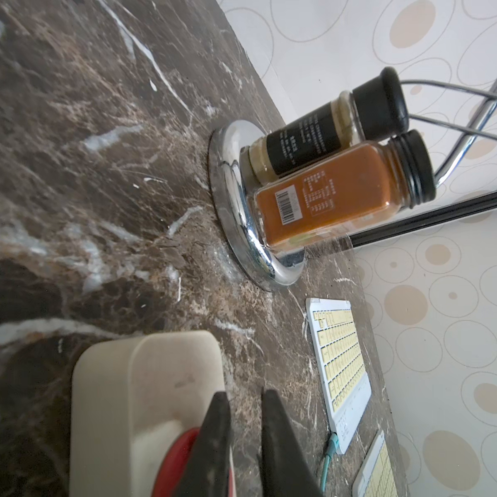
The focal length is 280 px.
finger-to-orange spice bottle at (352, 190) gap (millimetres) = 128
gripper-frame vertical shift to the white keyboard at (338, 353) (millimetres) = down by 195
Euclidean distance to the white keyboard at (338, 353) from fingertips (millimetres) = 313
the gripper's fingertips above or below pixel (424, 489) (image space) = above
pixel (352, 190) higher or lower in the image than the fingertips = higher
